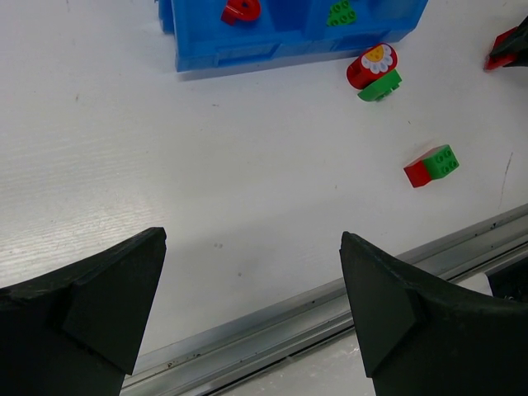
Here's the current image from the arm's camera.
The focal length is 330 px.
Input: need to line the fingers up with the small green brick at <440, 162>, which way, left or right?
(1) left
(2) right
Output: 2
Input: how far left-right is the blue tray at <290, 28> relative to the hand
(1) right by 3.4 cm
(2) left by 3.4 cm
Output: 1
